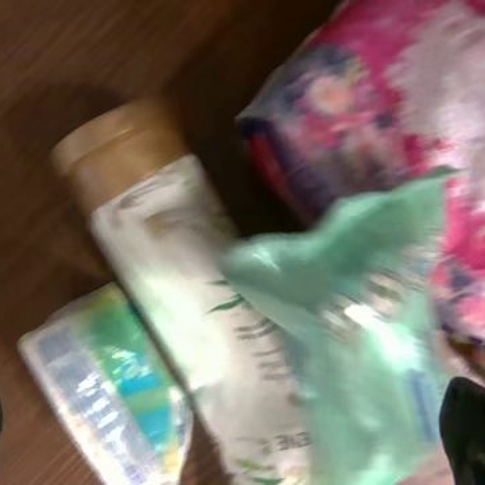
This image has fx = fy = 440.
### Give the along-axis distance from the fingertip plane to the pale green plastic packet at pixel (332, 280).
4.3 cm.

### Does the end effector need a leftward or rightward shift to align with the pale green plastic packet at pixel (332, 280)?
Right.

